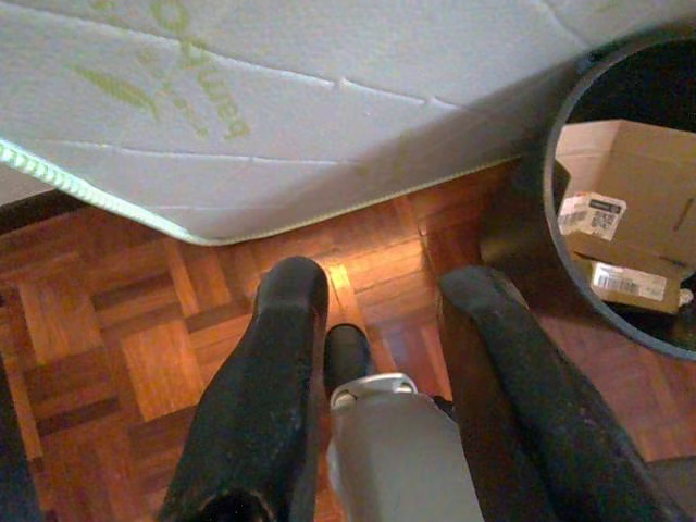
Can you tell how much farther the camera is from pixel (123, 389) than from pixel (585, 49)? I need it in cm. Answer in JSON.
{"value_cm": 26.1}
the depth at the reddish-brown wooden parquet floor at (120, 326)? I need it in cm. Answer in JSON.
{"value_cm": 63.6}
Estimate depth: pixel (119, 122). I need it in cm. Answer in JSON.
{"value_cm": 25.4}
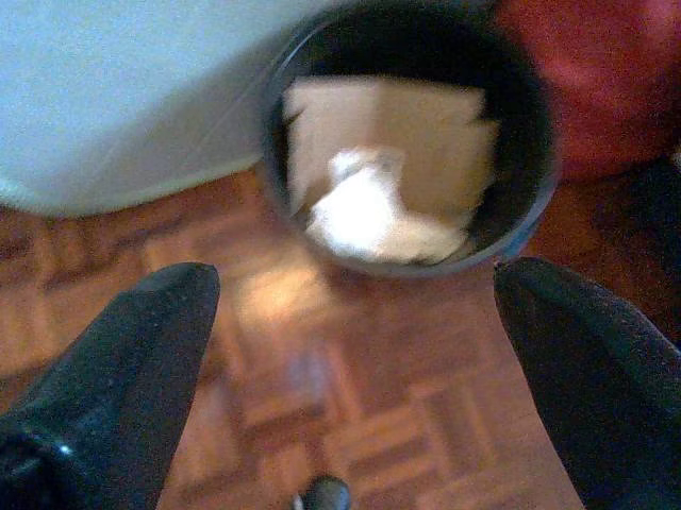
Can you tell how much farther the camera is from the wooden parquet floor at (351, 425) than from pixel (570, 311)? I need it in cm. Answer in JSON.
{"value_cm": 57.1}
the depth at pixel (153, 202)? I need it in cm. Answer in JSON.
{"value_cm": 70.0}
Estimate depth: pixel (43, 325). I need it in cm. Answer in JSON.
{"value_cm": 67.7}
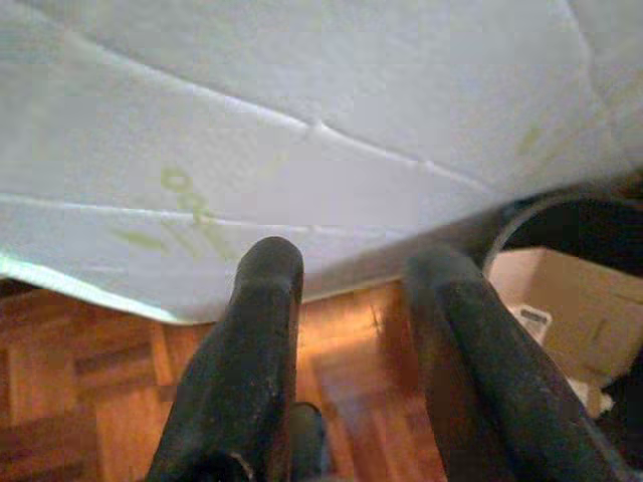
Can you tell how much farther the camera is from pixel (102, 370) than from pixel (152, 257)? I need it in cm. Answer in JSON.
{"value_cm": 34.0}
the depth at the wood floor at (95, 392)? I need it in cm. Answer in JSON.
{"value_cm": 63.8}
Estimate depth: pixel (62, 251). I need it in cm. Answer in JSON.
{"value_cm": 25.8}
